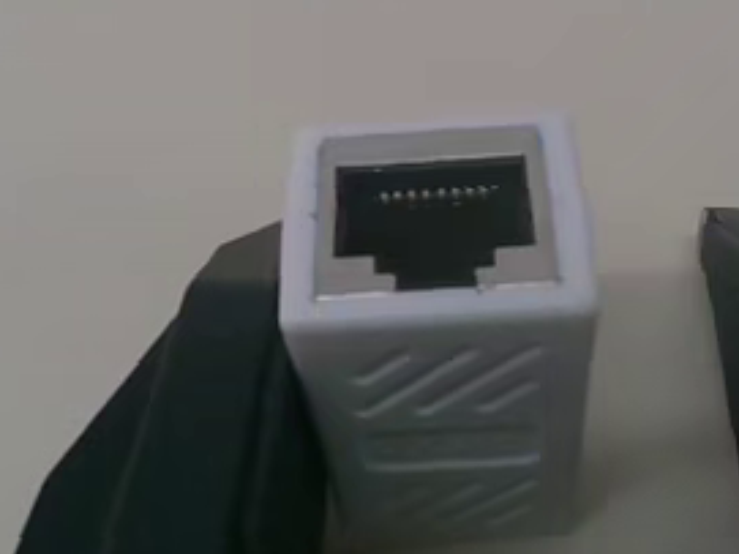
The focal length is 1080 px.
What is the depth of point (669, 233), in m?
0.107
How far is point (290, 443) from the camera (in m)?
0.073
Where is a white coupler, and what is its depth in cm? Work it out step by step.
Pixel: (437, 309)
Endpoints: (285, 337), (596, 322)
Apparent span = sqrt((596 - 285)**2 + (337 - 322)**2) = 311 px
True span ~ 2.1 cm
Depth = focal length * true span / apparent span = 1080 * 2.1 / 311 = 7.3 cm
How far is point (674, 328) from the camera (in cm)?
10.0
